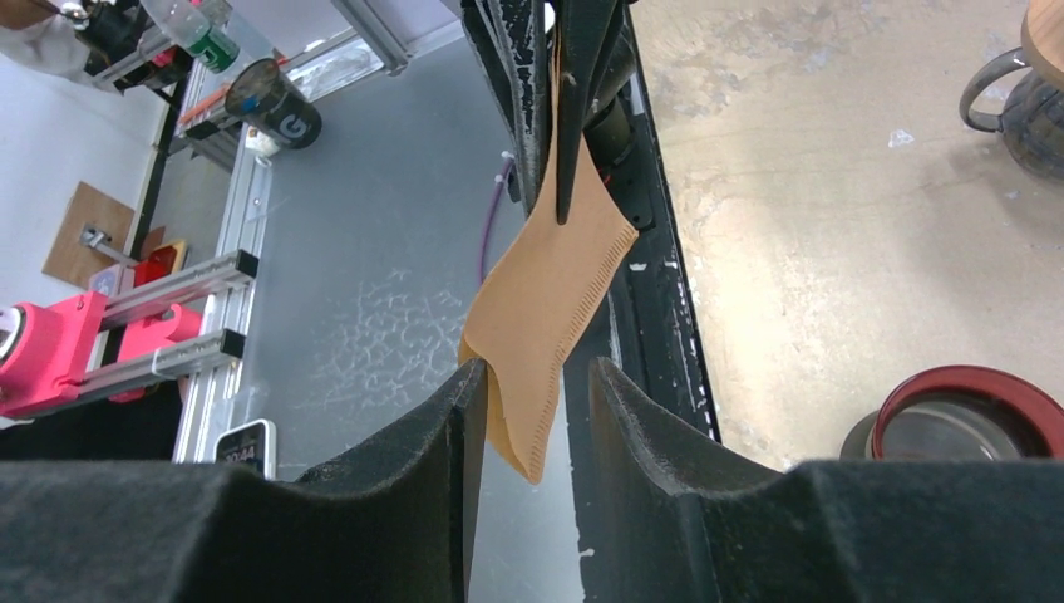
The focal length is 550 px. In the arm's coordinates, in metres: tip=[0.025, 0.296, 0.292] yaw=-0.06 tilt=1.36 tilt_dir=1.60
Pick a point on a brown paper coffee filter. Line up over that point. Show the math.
Brown paper coffee filter: pixel (545, 288)
Spot straight below the gripper: (707, 490)
Gap right in the image ≈ 0.000 m
Gap up in the image ≈ 0.026 m
Image right, in the arm's axes = (cos(yaw), sin(yaw)) = (cos(-0.06), sin(-0.06)) = (0.998, -0.060)
Image up, in the arm's axes = (-sin(yaw), cos(yaw)) = (0.060, 0.998)
Move = gap right × image right + gap up × image up = 0.000 × (0.998, -0.060) + 0.026 × (0.060, 0.998) = (0.002, 0.026) m
Target = tip + move = (0.025, 0.296) + (0.002, 0.026) = (0.027, 0.322) m
Distance to move = √(0.002² + 0.026²) = 0.026 m
Lined up to begin with (within 0.02 m)? 0.026 ≥ 0.02, so no
